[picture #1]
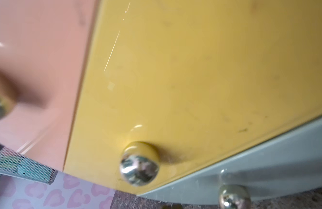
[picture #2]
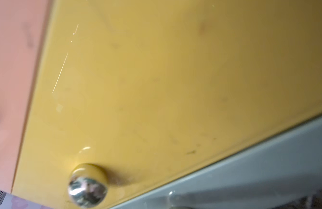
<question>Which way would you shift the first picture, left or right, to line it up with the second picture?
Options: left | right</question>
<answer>left</answer>
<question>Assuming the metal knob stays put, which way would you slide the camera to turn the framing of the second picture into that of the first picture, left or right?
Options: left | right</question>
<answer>left</answer>
